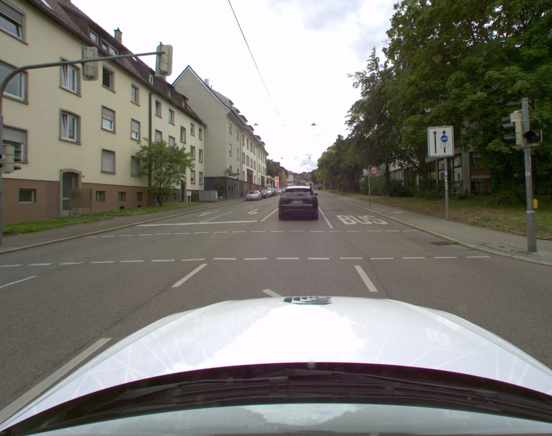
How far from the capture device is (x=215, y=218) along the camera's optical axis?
1688 cm

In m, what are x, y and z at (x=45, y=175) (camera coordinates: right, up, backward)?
(-12.01, 2.28, -16.28)

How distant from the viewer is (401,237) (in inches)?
342

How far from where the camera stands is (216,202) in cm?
3508

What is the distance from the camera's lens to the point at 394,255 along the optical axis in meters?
6.50

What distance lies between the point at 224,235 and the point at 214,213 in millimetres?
10631

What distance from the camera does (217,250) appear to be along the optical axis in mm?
7830

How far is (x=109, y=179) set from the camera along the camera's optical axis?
2119 centimetres

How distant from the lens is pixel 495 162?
12.8m

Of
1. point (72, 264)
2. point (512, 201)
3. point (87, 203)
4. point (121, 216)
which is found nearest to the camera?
point (72, 264)

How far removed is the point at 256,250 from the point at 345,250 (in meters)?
2.21

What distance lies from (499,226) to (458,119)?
715 cm

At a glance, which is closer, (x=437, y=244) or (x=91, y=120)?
(x=437, y=244)

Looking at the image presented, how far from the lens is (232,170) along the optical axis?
42.6 m

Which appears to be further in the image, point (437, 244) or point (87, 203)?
point (87, 203)

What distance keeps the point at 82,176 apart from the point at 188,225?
9673mm

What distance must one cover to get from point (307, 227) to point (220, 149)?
3058 cm

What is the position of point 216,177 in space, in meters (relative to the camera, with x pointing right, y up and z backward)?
(-7.34, 5.12, -37.20)

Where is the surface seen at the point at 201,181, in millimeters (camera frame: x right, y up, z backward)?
(-9660, 4885, -39003)

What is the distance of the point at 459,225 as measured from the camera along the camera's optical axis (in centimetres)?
1017

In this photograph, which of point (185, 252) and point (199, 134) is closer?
point (185, 252)

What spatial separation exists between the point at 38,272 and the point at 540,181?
29616 mm

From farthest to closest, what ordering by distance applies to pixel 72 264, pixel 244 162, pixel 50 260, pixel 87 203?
pixel 244 162 > pixel 87 203 > pixel 50 260 > pixel 72 264
